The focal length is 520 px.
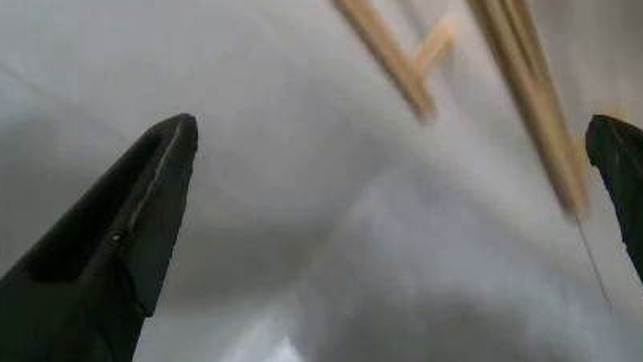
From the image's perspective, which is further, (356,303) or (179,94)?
(356,303)

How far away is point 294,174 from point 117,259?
676 mm

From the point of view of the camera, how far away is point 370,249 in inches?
33.47

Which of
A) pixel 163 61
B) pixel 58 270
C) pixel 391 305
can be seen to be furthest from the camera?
pixel 391 305

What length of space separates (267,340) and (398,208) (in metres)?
0.315

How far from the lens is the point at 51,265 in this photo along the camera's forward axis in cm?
9.7

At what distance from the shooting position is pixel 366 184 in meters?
0.870

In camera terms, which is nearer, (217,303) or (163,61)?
(163,61)

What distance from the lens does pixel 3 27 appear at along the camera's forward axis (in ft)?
1.566

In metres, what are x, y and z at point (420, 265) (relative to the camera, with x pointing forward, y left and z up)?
(0.798, -0.152, -0.129)

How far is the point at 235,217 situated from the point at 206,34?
0.282 metres

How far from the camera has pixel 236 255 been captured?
31.64 inches

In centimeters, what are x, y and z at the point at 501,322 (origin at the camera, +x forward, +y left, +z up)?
(70.6, -24.6, -19.3)

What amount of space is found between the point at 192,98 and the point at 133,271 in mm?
538

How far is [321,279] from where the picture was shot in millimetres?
880

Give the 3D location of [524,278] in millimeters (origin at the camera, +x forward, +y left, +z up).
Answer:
(706, -279, -134)

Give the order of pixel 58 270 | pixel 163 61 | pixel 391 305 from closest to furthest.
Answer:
pixel 58 270, pixel 163 61, pixel 391 305

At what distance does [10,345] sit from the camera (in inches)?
3.08

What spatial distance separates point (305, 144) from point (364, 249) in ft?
0.711

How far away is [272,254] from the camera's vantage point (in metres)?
0.846

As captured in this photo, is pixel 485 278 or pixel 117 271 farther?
pixel 485 278

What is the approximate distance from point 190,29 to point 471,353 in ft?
1.807

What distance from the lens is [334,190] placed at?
0.840 meters
